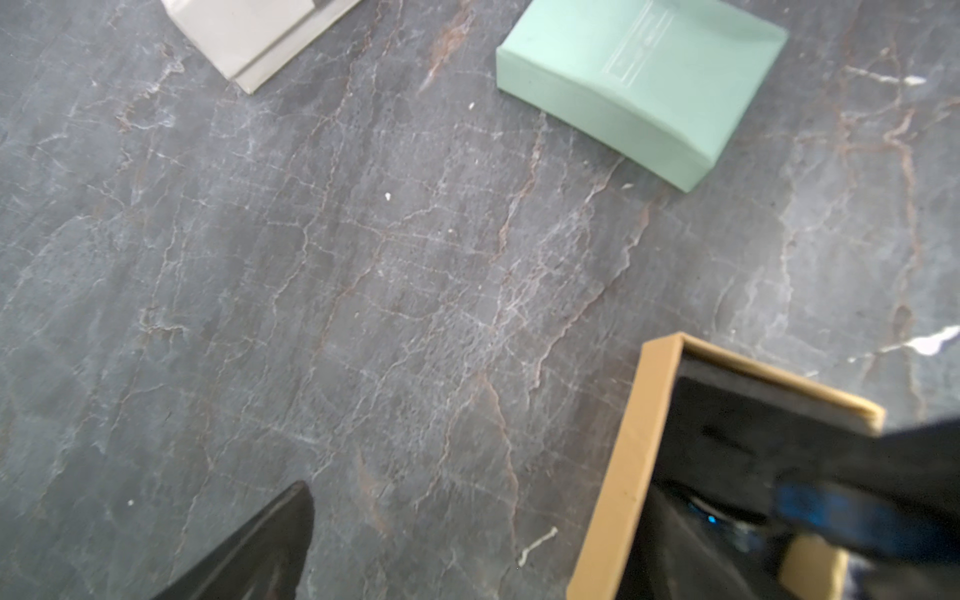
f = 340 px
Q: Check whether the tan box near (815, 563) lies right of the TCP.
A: Yes
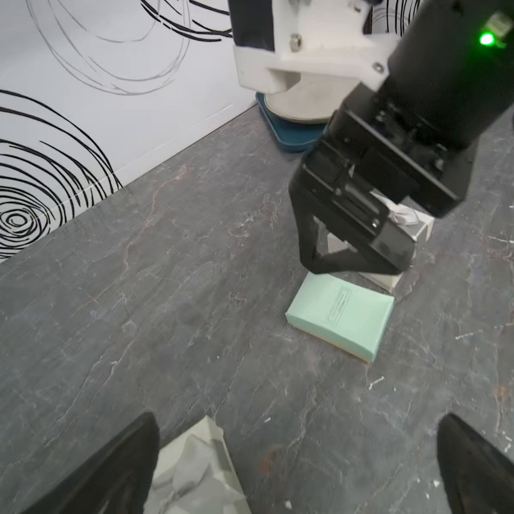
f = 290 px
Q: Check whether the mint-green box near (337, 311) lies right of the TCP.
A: Yes
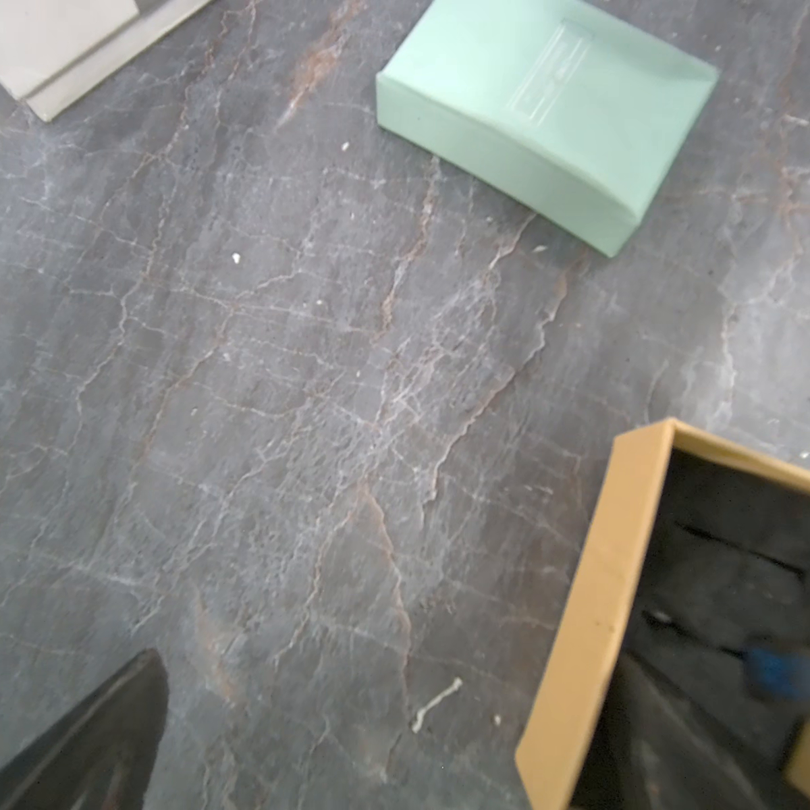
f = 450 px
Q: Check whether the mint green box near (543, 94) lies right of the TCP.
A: Yes
